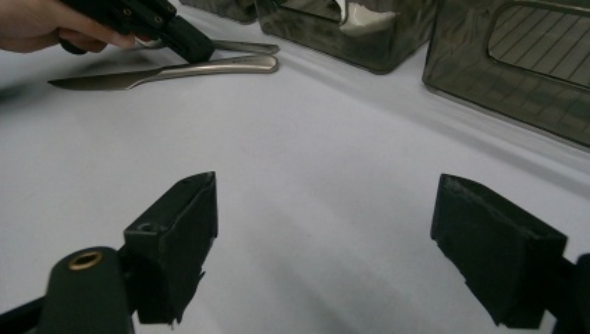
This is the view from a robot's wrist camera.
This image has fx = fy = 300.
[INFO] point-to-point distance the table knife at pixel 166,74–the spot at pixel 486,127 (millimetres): 253
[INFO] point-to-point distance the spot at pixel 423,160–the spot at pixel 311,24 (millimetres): 147
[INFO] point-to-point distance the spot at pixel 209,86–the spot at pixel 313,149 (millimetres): 120
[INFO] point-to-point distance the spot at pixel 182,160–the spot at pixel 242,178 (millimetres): 48
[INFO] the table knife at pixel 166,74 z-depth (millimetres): 271
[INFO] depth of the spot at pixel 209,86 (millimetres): 251
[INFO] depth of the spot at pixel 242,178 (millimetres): 178
